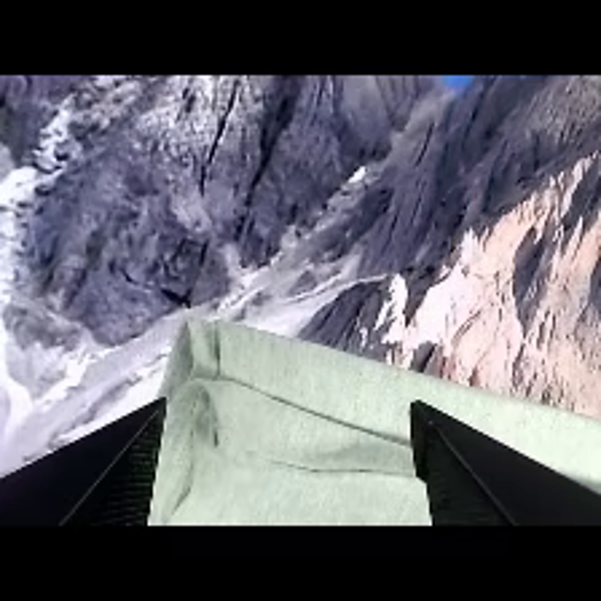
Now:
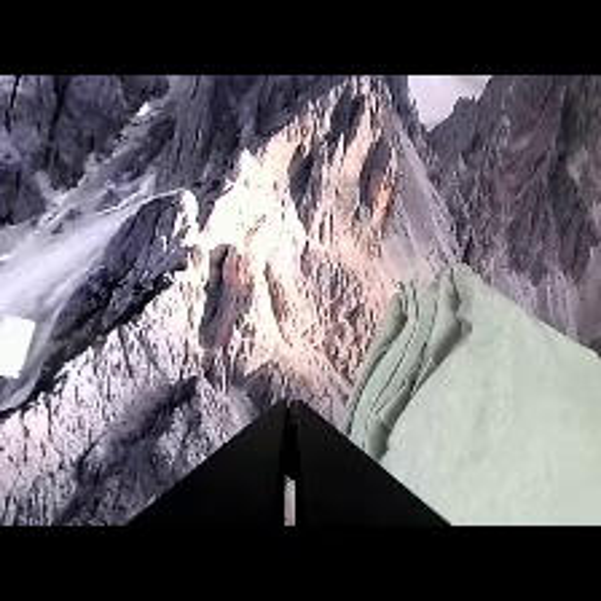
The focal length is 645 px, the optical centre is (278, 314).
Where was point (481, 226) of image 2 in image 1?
out of view
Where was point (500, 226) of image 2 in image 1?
out of view
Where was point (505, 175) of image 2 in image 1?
out of view
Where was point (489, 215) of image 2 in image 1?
out of view
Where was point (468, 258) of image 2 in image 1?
out of view
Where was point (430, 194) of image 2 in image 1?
out of view
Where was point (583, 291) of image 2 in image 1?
out of view
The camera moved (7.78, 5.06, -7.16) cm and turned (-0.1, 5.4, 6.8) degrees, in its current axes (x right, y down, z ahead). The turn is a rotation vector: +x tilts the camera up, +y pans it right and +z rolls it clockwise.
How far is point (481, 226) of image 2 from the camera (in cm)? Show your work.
Same point in image 1: out of view, so can't triangulate
Depth by eye ≈ 48.7 cm
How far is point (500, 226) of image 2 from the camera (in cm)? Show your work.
Same point in image 1: out of view, so can't triangulate
Depth by eye ≈ 49.5 cm
